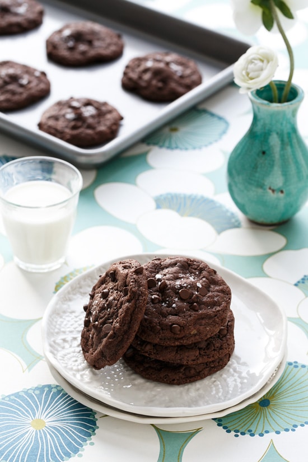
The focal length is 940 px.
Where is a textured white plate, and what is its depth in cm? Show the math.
Pixel: (156, 395)
Opposite edges: (43, 349), (282, 356)
Size in the image = sqrt((282 - 43)^2 + (356 - 349)^2) = 239 px
Physical size: about 18.9 cm
Depth = focal length * physical size / size in the image = 940 * 18.9 / 239 = 74.3 cm
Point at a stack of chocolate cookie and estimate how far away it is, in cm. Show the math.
Pixel: (161, 320)
Opposite edges: (85, 317), (233, 322)
Size in the image = sqrt((233 - 85)^2 + (322 - 317)^2) = 148 px
Physical size: about 11.4 cm
Depth = focal length * physical size / size in the image = 940 * 11.4 / 148 = 72.4 cm
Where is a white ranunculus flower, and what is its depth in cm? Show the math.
Pixel: (255, 68)
Opposite edges: (239, 86), (271, 50)
Size in the image = sqrt((271 - 239)^2 + (86 - 50)^2) = 48 px
Physical size: about 4.3 cm
Depth = focal length * physical size / size in the image = 940 * 4.3 / 48 = 84.2 cm
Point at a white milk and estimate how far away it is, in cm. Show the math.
Pixel: (38, 222)
Opposite edges: (38, 264), (40, 180)
Size in the image = sqrt((40 - 38)^2 + (264 - 180)^2) = 84 px
Physical size: about 7.7 cm
Depth = focal length * physical size / size in the image = 940 * 7.7 / 84 = 86.2 cm
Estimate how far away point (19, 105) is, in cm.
110.5
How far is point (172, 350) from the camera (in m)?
0.722
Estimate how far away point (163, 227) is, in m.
0.941
